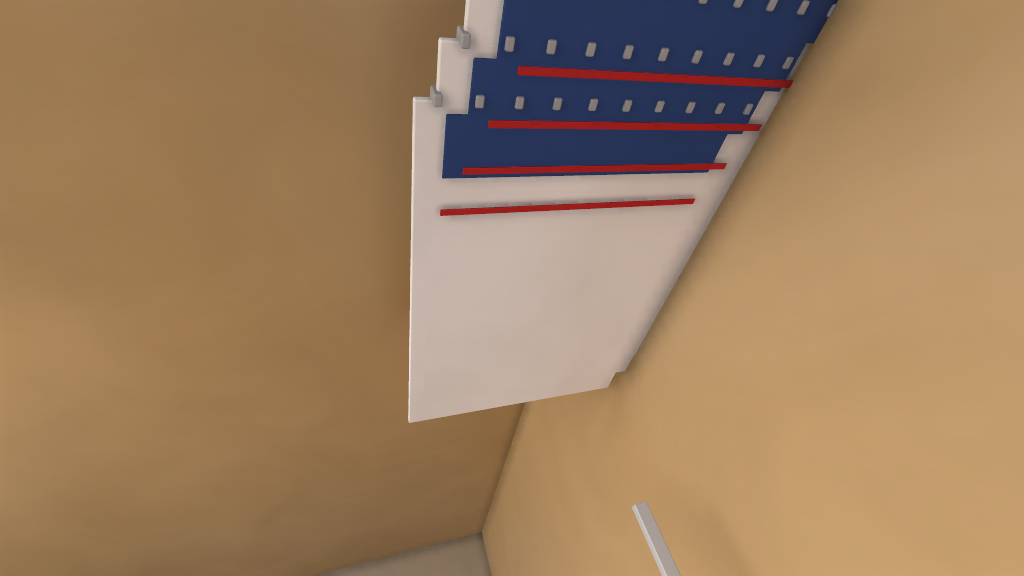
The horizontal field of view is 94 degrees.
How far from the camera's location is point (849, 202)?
0.464 m

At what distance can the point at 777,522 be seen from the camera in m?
0.585

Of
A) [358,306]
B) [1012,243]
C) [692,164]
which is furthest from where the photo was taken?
[358,306]

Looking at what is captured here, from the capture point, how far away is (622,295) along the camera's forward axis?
712 mm

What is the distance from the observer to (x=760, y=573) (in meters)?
0.619

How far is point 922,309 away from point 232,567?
7.110 ft

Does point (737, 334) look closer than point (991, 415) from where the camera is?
No

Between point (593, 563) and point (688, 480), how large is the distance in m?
0.507

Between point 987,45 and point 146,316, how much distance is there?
1.135 m

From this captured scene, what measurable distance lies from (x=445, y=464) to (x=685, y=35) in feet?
4.954

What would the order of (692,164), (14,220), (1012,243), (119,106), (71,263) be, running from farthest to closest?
(71,263) → (14,220) → (119,106) → (692,164) → (1012,243)

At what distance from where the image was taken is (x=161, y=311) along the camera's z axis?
84.2 centimetres

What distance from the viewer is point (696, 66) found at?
463 millimetres

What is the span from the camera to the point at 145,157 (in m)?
0.652

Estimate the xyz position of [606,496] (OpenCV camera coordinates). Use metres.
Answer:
(0.201, 0.444, 1.013)

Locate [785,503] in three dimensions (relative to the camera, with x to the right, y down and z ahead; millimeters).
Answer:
(328, 258, 570)

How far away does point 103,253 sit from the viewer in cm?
73.4

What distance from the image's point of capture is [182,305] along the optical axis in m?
0.846

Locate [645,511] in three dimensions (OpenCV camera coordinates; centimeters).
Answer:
(18.2, 30.4, 64.7)

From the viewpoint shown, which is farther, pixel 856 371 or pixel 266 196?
pixel 266 196

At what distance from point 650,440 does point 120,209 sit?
2.980ft

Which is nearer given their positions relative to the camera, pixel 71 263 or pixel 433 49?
pixel 433 49

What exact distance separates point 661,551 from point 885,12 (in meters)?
0.629
